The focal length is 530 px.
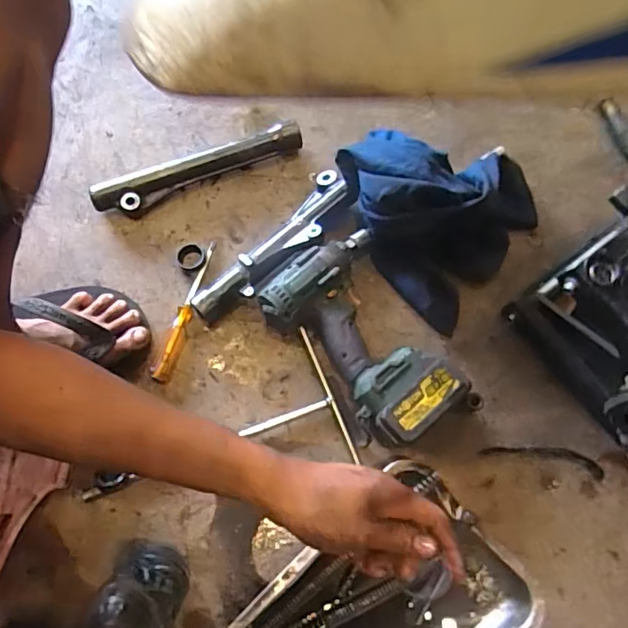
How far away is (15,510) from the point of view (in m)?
0.503

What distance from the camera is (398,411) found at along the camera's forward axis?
1.924ft

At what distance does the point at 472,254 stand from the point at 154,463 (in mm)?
524

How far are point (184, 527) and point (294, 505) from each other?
0.290 meters

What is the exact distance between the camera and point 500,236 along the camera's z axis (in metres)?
0.730

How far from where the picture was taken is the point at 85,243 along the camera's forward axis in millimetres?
688

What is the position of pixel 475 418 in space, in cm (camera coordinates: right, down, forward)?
(19.5, 12.8, 68.2)

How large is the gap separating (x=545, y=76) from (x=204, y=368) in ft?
1.877

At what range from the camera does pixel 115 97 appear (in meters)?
0.748

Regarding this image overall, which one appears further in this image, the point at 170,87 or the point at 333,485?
the point at 333,485

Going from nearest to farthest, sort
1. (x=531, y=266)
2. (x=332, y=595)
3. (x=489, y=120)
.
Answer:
1. (x=332, y=595)
2. (x=531, y=266)
3. (x=489, y=120)

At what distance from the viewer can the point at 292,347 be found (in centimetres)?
67.4

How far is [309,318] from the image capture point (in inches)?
26.41

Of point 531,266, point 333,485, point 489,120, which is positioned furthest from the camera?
point 489,120

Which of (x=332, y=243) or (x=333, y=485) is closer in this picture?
(x=333, y=485)

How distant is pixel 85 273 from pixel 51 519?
0.983 feet

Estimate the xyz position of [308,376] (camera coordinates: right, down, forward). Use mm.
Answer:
(-9, 77, 668)

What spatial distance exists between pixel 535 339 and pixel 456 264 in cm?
13.7

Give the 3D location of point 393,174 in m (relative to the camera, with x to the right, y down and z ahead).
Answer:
(0.091, -0.162, 0.624)

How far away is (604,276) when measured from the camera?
551mm

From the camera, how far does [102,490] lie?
58.4cm

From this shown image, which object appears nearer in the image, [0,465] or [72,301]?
[0,465]

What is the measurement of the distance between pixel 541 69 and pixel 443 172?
52.3 centimetres
